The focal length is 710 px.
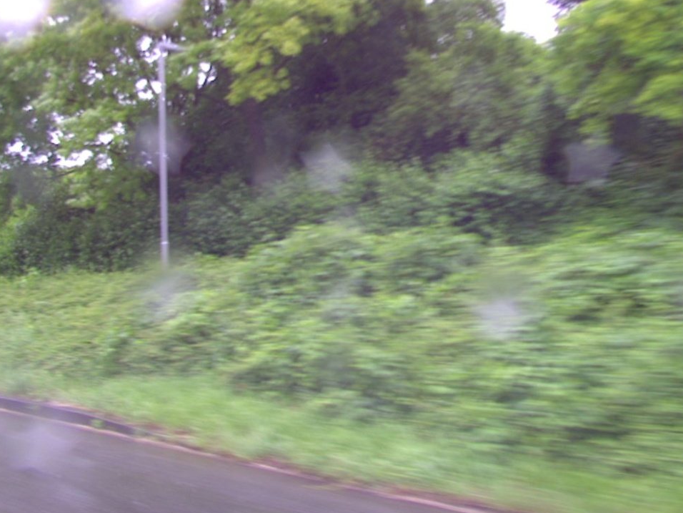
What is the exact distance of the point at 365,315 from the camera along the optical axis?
819 centimetres

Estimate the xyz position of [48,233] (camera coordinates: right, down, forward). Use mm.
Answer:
(-10502, -774, 25583)

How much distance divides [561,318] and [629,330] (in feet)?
2.37

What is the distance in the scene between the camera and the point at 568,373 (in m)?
5.50

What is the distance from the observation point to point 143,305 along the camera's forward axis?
1097cm

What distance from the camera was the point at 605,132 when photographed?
13.0 metres

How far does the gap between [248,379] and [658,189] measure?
9.56 metres

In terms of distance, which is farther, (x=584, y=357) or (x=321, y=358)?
(x=321, y=358)

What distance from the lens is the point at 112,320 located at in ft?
39.3

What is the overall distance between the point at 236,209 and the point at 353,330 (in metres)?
11.4

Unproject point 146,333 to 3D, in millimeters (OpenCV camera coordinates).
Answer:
(-2954, 1135, 10776)

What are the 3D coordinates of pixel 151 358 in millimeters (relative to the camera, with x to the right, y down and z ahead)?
(-2623, 1367, 9818)

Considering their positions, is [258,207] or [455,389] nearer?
[455,389]

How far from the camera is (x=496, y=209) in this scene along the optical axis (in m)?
13.9

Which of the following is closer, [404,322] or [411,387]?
[411,387]

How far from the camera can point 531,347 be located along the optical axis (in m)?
6.20

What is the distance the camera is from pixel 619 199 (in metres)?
14.4

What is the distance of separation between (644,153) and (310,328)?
1001cm

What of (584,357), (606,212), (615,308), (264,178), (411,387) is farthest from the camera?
(264,178)

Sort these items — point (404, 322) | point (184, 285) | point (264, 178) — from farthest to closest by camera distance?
point (264, 178) > point (184, 285) > point (404, 322)

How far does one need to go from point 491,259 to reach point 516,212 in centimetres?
517

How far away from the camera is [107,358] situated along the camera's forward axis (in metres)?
10.4

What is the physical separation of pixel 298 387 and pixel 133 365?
11.6 ft
